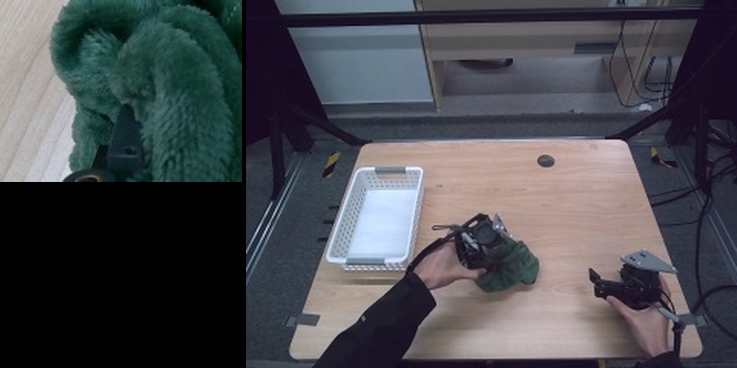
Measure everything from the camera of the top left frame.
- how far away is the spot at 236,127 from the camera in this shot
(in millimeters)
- Depth: 71 millimeters.
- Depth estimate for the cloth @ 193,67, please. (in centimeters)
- It's 7 centimeters away.
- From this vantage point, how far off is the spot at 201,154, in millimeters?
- 67 millimeters, roughly.
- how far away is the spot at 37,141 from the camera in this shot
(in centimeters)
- Somewhere near 18 centimeters.
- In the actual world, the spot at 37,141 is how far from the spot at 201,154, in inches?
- Just about 5 inches.
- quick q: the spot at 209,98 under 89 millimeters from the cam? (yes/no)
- Yes.
